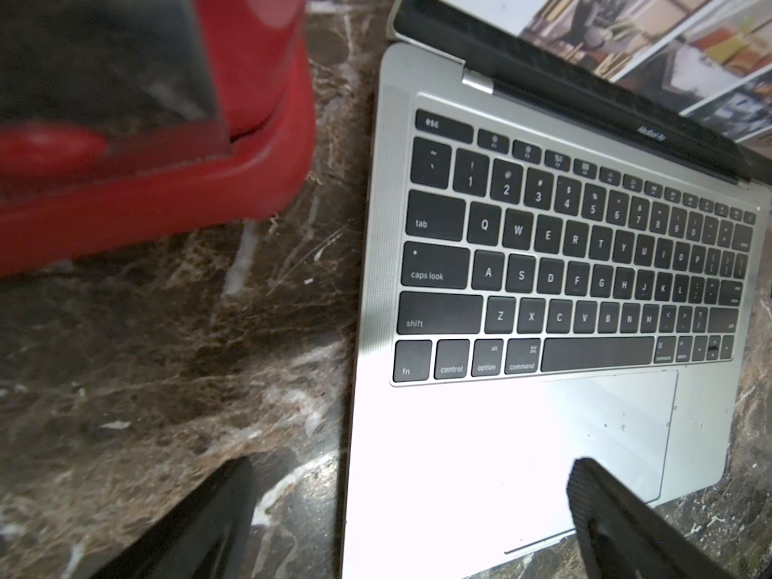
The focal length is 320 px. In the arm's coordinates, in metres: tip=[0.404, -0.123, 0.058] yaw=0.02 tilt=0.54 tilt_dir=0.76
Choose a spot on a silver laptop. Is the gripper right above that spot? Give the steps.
Silver laptop: pixel (591, 133)
Going straight down, the gripper lands at: (370, 413)
Gap right in the image ≈ 0.112 m
Gap up in the image ≈ 0.114 m
Image right, in the arm's axes = (cos(yaw), sin(yaw)) = (cos(0.02), sin(0.02)) = (1.000, 0.020)
Image up, in the arm's axes = (-sin(yaw), cos(yaw)) = (-0.020, 1.000)
Move = gap right × image right + gap up × image up = 0.112 × (1.000, 0.020) + 0.114 × (-0.020, 1.000) = (0.110, 0.116) m
Goal = tip + move = (0.404, -0.123) + (0.110, 0.116) = (0.514, -0.007) m
Length of the move = √(0.110² + 0.116²) = 0.160 m
Lined up (within 0.02 m)? 0.160 ≥ 0.02, so no
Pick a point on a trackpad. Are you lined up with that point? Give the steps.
Trackpad: pixel (604, 419)
Going straight down, the gripper lands at: (370, 413)
Gap right in the image ≈ 0.140 m
Gap up in the image ≈ -0.031 m
Image right, in the arm's axes = (cos(yaw), sin(yaw)) = (cos(0.02), sin(0.02)) = (1.000, 0.020)
Image up, in the arm's axes = (-sin(yaw), cos(yaw)) = (-0.020, 1.000)
Move = gap right × image right + gap up × image up = 0.140 × (1.000, 0.020) + (-0.031) × (-0.020, 1.000) = (0.141, -0.028) m
Goal = tip + move = (0.404, -0.123) + (0.141, -0.028) = (0.545, -0.151) m
Length of the move = √(0.141² + (-0.028)²) = 0.144 m
Lined up (within 0.02 m)? 0.144 ≥ 0.02, so no
